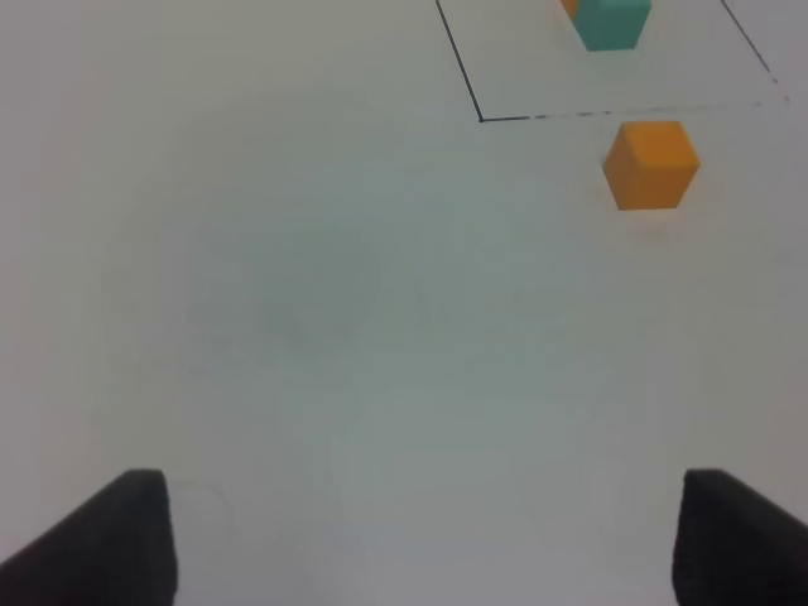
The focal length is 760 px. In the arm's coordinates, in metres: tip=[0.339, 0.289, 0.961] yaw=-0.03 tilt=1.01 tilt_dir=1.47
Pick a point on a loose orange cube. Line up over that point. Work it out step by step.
Loose orange cube: pixel (650, 163)
Spot straight below the gripper: below the image
Error right in the image ≈ 0.166 m
Error up in the image ≈ 0.291 m
Image right, in the arm's axes = (cos(yaw), sin(yaw)) = (cos(-0.03), sin(-0.03)) = (1.000, -0.030)
Image up, in the arm's axes = (-sin(yaw), cos(yaw)) = (0.030, 1.000)
Move = error right × image right + error up × image up = 0.166 × (1.000, -0.030) + 0.291 × (0.030, 1.000) = (0.175, 0.286) m
New position = tip + move = (0.339, 0.289) + (0.175, 0.286) = (0.514, 0.575) m
Distance to move = √(0.175² + 0.286²) = 0.335 m
Lined up before the move (within 0.02 m)? 0.335 ≥ 0.02, so no
